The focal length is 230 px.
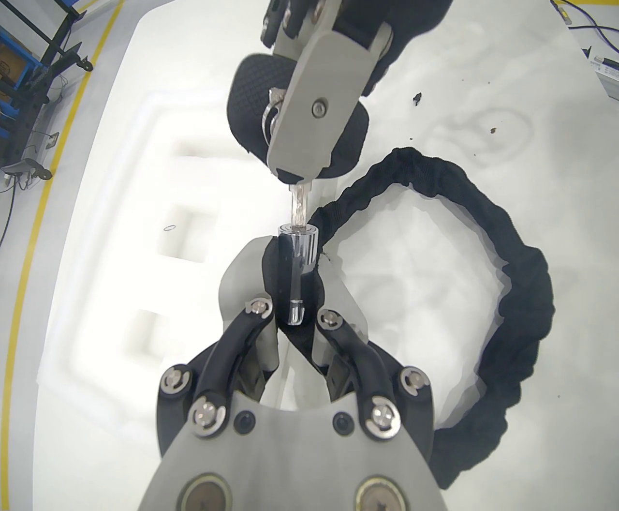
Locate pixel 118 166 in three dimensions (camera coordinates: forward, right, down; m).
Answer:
(0.230, -0.182, -0.097)

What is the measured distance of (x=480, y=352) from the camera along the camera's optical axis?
153mm

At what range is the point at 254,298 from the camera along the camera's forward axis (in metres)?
0.097

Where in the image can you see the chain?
[523, 290]

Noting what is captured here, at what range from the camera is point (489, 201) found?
0.560 ft

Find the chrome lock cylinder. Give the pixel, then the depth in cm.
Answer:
[301,247], 11.2 cm

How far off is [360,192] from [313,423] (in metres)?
0.175

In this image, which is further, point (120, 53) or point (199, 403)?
point (120, 53)

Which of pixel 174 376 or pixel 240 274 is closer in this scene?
pixel 174 376

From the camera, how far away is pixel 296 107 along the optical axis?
7.2 centimetres

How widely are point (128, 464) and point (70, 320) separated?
0.140 m

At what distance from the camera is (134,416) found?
0.163m

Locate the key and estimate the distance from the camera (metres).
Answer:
[299, 206], 0.113 metres

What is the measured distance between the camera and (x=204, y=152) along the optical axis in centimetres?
22.3

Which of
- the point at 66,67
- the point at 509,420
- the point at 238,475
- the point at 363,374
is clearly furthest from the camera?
the point at 66,67

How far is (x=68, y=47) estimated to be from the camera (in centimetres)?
190.2

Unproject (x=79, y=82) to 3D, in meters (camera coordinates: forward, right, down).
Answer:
(1.599, -1.658, -1.368)

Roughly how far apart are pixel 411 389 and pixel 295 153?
0.087m

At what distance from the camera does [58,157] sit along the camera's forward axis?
4.593 feet

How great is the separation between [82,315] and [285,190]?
21.7 cm
